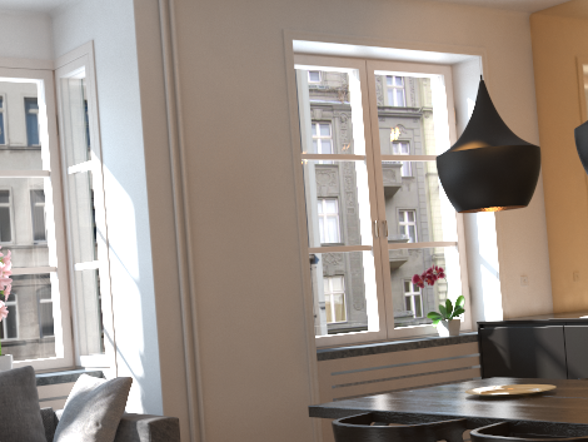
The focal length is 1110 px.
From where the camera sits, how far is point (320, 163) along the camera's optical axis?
199 feet

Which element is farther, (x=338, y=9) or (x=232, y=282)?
(x=338, y=9)

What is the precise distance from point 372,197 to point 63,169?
5.86 feet

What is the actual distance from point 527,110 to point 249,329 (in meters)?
2.52

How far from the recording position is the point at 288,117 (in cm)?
591

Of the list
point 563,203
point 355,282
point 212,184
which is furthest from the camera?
point 355,282

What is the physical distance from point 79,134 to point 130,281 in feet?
87.3

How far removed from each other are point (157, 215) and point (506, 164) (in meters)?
1.87

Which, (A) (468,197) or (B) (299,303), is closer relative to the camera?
(A) (468,197)

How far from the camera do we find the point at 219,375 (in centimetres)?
550

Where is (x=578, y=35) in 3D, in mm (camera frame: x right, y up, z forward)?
(1726, 1121, 6809)

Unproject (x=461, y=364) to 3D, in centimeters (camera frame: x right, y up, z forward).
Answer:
(98, -84, 647)

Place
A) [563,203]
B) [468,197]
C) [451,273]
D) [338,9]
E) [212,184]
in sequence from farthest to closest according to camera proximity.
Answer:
[451,273] → [563,203] → [338,9] → [212,184] → [468,197]

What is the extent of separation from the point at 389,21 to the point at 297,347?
1.98 m

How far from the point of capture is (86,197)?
31.2 metres

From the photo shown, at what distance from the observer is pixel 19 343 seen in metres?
53.3

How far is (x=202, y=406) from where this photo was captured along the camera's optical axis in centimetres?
538

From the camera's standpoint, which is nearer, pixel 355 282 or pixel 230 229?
pixel 230 229

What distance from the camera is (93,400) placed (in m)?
4.79

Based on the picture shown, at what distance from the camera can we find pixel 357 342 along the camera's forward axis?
20.8 feet

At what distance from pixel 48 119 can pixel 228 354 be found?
170 cm

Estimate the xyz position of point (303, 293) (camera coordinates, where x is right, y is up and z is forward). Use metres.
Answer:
(0.05, -0.38, 5.84)

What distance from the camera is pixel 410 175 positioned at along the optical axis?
62451 mm
